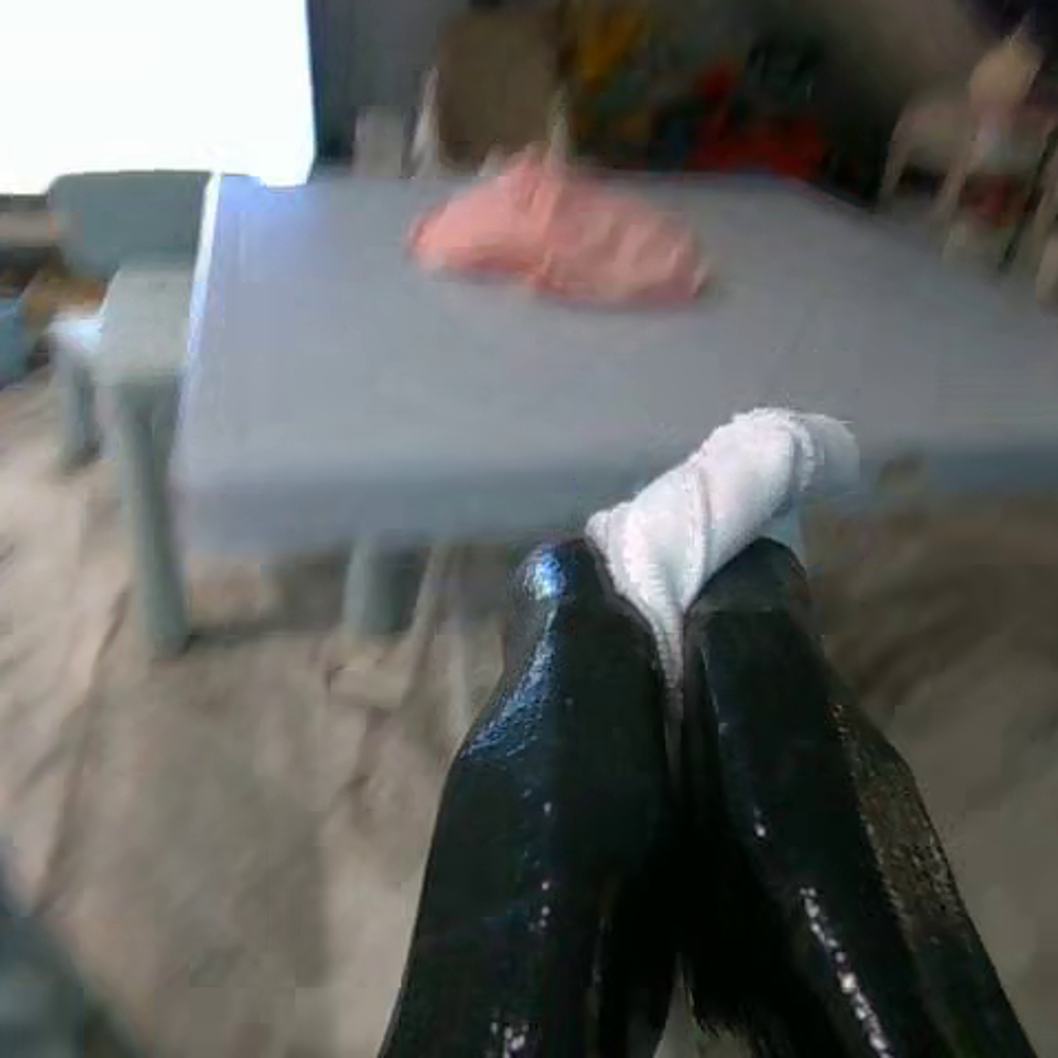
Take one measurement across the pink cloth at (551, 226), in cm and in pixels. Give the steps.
Real size ≈ 22.2 cm
Opposite edges: (448, 204), (702, 258)
Size in the image = sqrt((702 - 448)^2 + (258 - 204)^2) = 260 px
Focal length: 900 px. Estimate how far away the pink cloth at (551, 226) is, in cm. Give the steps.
Depth = focal length * real size / size in the image = 900 * 22.2 / 260 = 76.8 cm
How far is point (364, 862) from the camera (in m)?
1.107
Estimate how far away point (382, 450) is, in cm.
41.4
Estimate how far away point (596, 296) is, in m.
0.654
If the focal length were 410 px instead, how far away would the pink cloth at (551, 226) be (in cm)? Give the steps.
Depth = focal length * real size / size in the image = 410 * 22.2 / 260 = 35.0 cm
